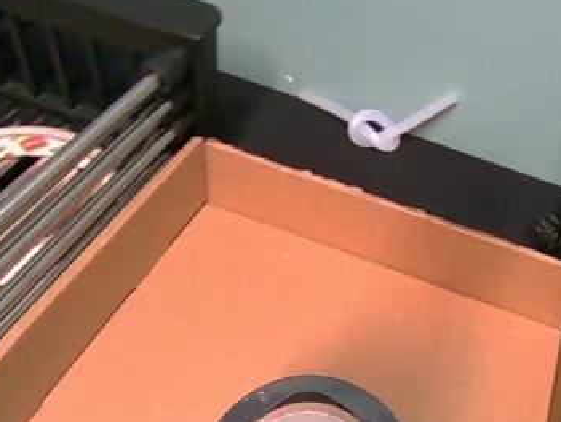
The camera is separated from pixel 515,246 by 26.5 cm.
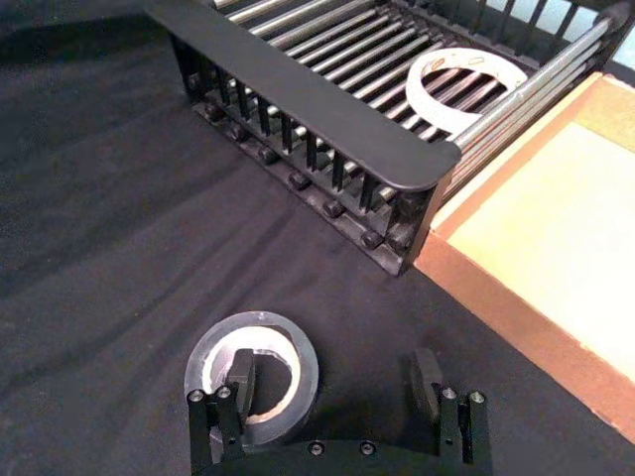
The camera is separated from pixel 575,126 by 30.2 cm.
